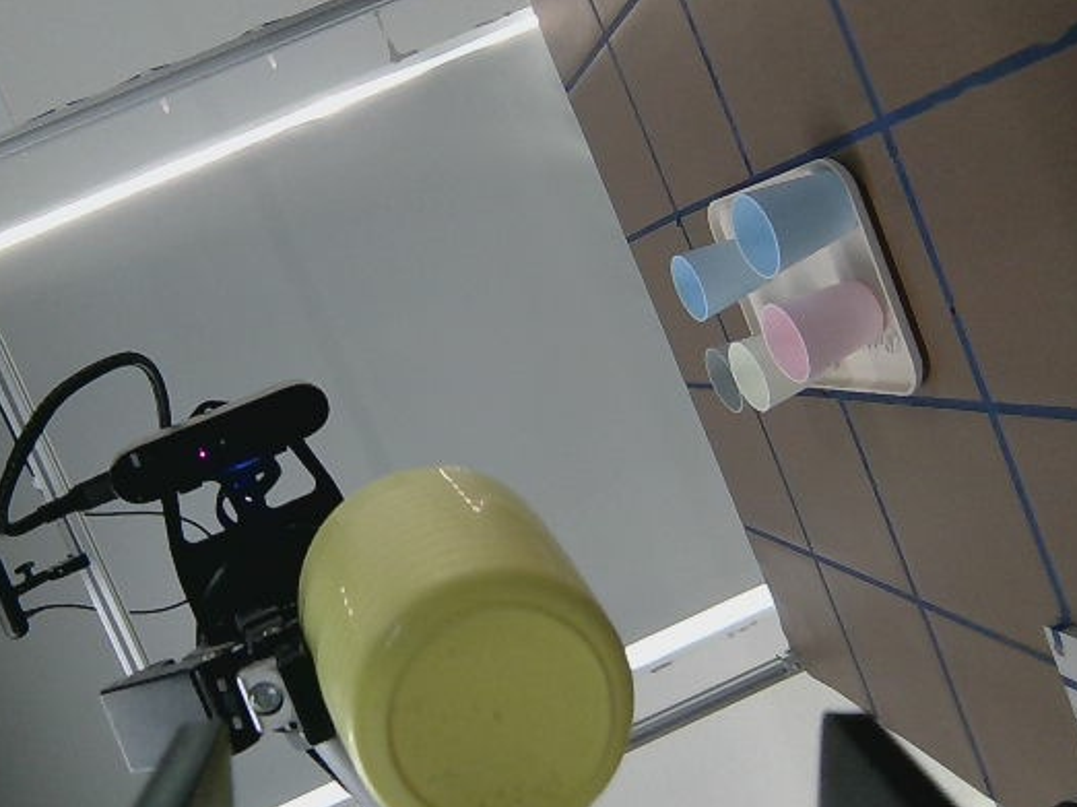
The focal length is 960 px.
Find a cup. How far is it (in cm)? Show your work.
Pixel: (811, 331)
Edges: (768, 349), (881, 311)
Apparent span = sqrt((881 - 768)**2 + (349 - 311)**2) = 119 px
Physical span ~ 10.2 cm
Distance = focal length * physical span / apparent span = 960 * 10.2 / 119 = 82.3 cm
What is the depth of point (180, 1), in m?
2.533
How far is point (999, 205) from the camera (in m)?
0.653
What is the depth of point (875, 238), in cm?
80.9
